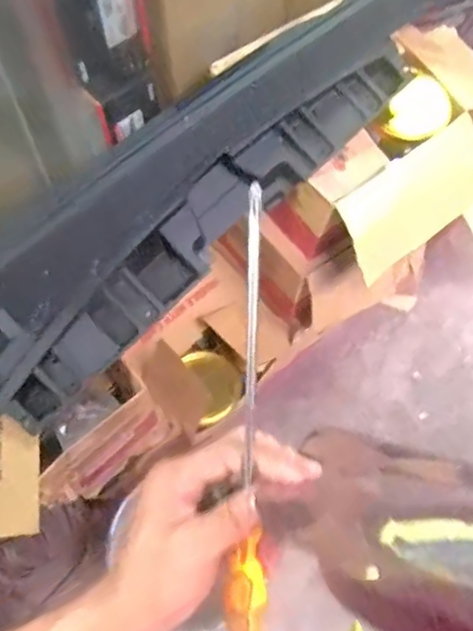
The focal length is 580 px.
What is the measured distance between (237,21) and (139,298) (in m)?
0.532

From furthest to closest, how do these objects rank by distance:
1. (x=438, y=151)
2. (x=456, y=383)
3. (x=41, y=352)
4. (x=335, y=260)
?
(x=456, y=383), (x=335, y=260), (x=438, y=151), (x=41, y=352)

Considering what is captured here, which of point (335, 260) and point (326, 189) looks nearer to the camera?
point (326, 189)

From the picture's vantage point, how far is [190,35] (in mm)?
1027

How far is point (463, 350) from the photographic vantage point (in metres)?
1.479

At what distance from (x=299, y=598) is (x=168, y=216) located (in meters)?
0.839

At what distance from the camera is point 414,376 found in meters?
1.443

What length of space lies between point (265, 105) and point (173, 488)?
0.719 meters

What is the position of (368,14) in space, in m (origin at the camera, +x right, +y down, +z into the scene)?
(0.205, -0.466, 0.912)

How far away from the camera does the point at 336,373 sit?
145.4 cm

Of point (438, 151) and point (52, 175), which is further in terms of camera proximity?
point (52, 175)

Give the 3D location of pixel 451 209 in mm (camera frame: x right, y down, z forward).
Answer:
(386, -190, 1036)

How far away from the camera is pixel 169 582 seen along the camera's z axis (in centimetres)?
33.0

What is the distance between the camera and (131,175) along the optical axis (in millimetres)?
869

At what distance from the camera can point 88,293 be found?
909 mm

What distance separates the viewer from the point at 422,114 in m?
0.972

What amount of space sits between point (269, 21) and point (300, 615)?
3.866 feet

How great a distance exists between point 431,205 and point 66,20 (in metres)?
0.659

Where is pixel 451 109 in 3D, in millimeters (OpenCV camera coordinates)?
(370, -353, 999)

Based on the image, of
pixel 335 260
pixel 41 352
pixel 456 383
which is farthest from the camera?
pixel 456 383

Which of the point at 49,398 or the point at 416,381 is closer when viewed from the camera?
the point at 49,398

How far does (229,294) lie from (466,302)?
2.239 feet

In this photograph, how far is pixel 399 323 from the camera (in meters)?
1.495
